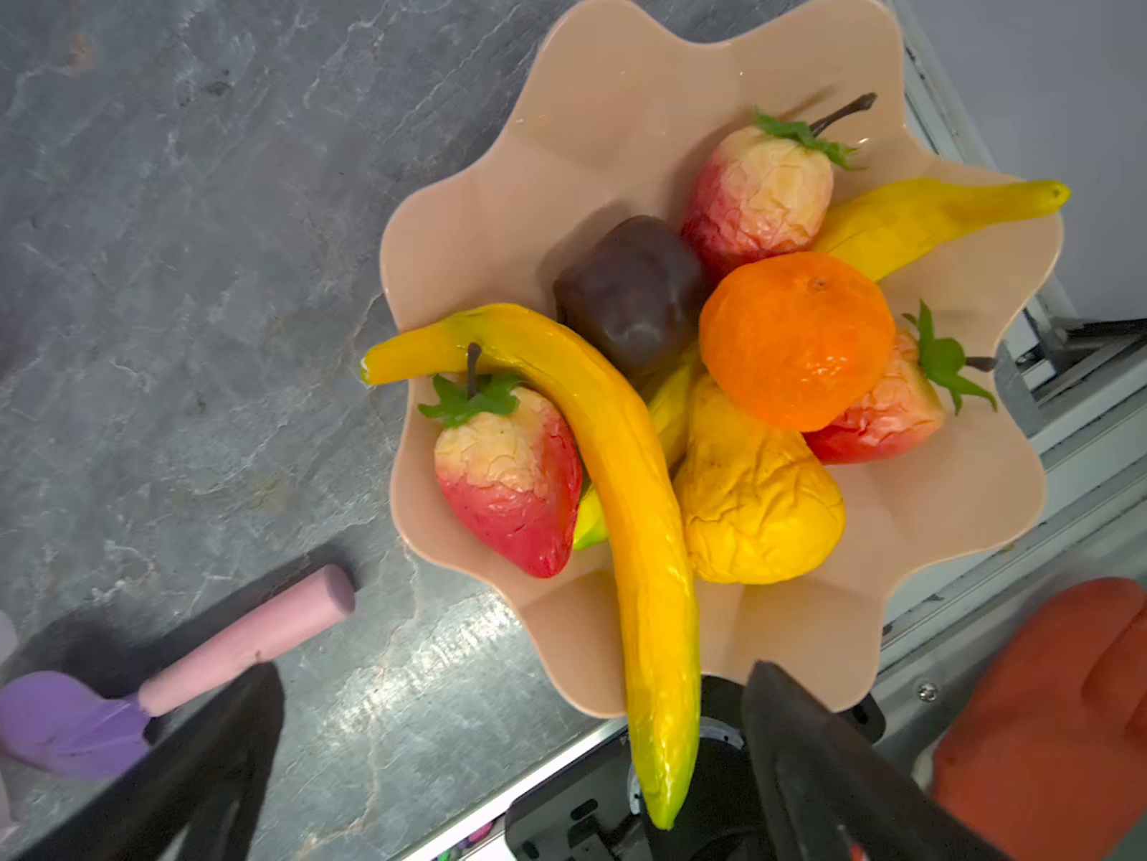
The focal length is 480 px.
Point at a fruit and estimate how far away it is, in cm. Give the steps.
Position in the image: (792, 341)
Opposite edges: (744, 266), (851, 404)
Apparent size = sqrt((851 - 744)**2 + (404 - 266)**2) = 175 px
Actual size ~ 5.7 cm
Depth = focal length * actual size / apparent size = 480 * 5.7 / 175 = 15.6 cm
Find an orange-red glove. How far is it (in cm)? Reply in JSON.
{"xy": [1067, 708], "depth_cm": 23.1}
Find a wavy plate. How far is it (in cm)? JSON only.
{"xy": [562, 149], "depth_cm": 19.6}
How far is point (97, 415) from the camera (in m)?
0.243
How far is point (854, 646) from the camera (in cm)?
19.4
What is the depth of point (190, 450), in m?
0.246
